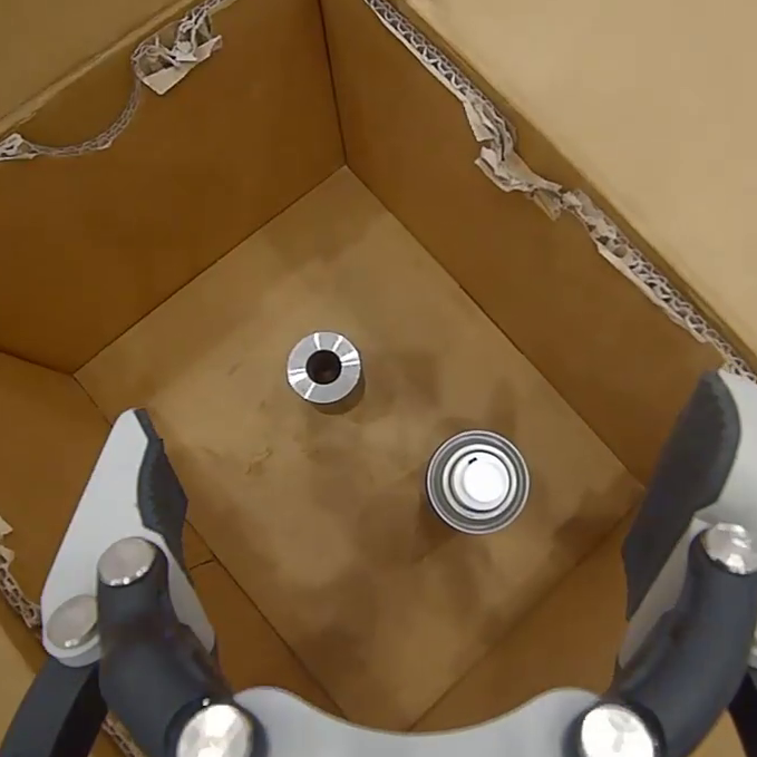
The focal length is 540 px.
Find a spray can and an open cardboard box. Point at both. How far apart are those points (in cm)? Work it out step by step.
Spray can: at (475, 485), depth: about 22.1 cm
Open cardboard box: at (692, 134), depth: about 18.9 cm
Gap in the image plane: about 15.5 cm
Depth gap = 22.1 - 18.9 = 3.2 cm
Straight-line distance = sqrt(gap in the image plane^2 + depth gap^2) = sqrt(15.5^2 + 3.2^2) = 15.8 cm
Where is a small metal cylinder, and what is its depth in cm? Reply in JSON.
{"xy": [322, 369], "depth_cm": 29.5}
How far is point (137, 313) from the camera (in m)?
0.319
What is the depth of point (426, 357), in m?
0.332
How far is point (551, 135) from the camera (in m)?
0.191
